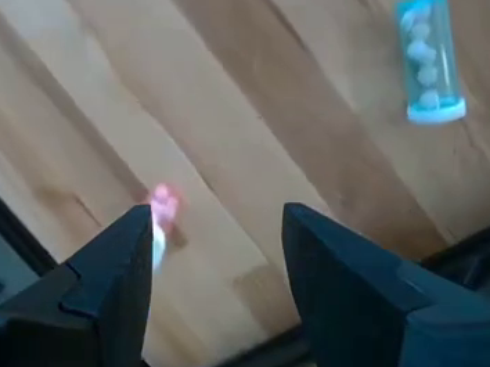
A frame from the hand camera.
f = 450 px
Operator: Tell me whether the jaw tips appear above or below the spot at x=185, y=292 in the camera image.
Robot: Above.
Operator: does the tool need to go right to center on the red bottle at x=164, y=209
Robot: Nope.
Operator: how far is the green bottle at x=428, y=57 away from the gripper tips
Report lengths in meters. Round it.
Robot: 0.18m.
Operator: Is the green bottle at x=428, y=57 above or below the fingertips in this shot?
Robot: Above.
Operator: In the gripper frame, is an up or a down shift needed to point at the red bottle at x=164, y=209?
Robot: Down.
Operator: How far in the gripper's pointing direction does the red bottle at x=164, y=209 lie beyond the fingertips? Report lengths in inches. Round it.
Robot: 7in.
